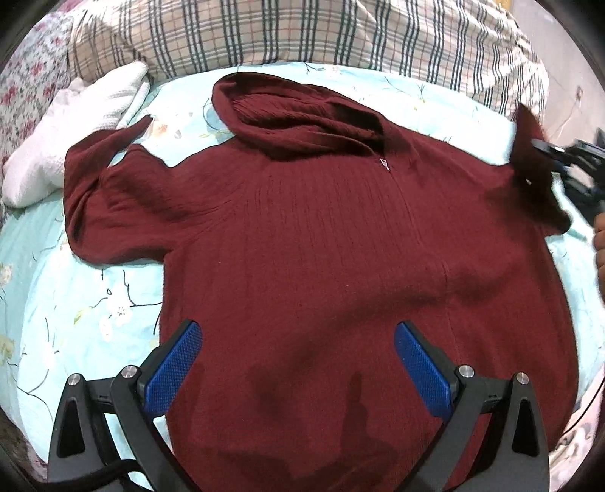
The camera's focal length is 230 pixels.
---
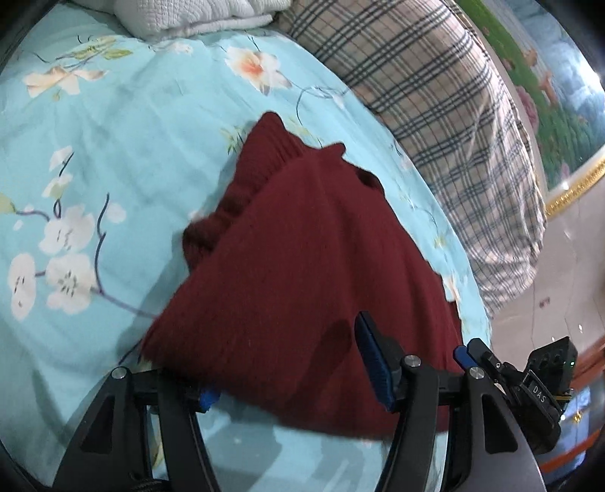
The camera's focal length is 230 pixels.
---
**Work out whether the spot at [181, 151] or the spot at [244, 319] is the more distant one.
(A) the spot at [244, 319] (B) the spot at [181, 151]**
(B)

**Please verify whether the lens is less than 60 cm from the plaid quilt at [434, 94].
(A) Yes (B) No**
(A)

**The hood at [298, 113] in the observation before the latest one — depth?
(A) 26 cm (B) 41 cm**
(A)

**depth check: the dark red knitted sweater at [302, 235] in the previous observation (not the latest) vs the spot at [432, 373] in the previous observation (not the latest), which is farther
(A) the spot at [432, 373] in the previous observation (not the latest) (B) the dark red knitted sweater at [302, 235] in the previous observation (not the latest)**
(B)

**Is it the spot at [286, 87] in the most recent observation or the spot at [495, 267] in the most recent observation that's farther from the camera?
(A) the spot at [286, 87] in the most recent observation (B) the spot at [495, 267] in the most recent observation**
(B)

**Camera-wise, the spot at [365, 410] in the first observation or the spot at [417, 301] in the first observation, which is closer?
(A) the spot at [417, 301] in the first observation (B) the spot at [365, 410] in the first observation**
(B)

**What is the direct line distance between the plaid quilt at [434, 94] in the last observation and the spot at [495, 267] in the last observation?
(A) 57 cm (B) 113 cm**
(A)

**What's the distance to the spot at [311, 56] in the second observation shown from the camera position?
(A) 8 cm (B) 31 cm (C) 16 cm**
(B)

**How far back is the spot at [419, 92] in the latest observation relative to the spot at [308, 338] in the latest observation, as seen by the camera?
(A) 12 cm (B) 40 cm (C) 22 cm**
(C)

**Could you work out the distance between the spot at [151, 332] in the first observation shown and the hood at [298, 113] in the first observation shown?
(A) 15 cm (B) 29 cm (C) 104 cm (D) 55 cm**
(B)

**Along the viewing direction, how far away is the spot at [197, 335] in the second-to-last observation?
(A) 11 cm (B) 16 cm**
(A)

